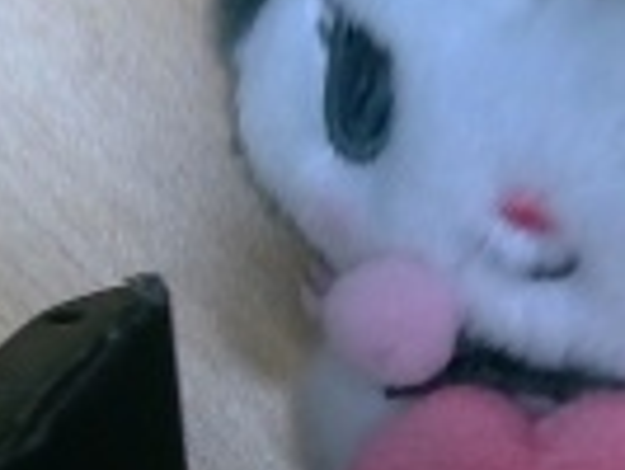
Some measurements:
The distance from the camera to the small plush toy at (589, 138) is 7.0 cm.
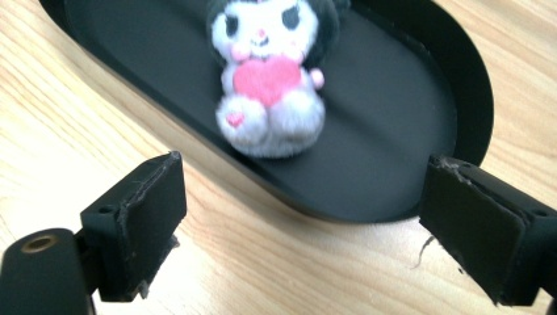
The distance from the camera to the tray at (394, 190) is 17.2 cm.
